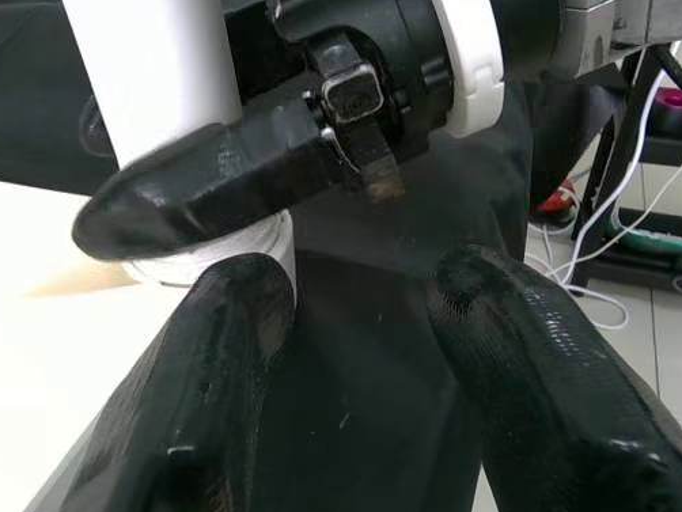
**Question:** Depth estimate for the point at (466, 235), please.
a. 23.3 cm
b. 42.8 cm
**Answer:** a. 23.3 cm

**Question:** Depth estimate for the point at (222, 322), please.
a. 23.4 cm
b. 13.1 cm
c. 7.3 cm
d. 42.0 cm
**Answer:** c. 7.3 cm

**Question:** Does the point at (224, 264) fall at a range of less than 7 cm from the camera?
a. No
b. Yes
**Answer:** a. No

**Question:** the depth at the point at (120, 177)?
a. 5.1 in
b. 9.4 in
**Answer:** a. 5.1 in

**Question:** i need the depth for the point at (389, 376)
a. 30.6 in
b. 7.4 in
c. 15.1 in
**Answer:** b. 7.4 in

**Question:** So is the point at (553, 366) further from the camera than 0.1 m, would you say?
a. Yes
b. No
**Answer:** b. No

